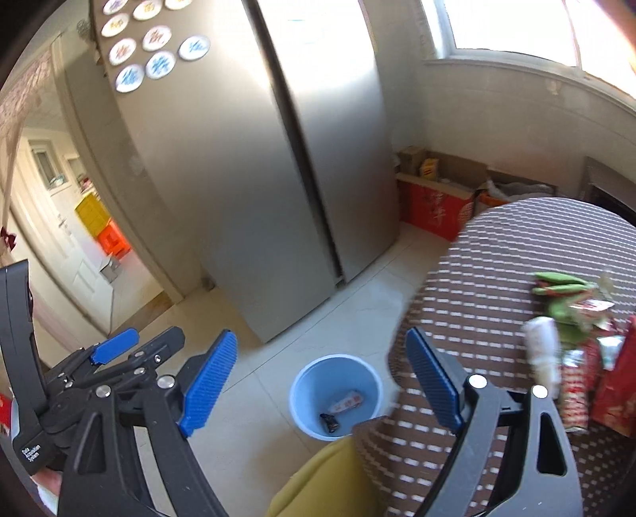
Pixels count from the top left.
- Range to the spot at pixel x=343, y=228?
- 39.8 inches
- Does the camera see the spot at pixel x=417, y=267 at a greater distance than the spot at pixel x=118, y=255? (Y/N)
- N
- Of the spot at pixel x=439, y=315 and the spot at pixel x=427, y=129, which lies nearer to the camera?
- the spot at pixel x=439, y=315
- i need the depth for the spot at pixel x=425, y=330
- 6.9 inches
- Distance between the spot at pixel x=118, y=255 and the spot at pixel x=425, y=330 please
- 143.7 inches
- Can you tell how far the spot at pixel x=141, y=259 is from the camera?
- 46.8 inches
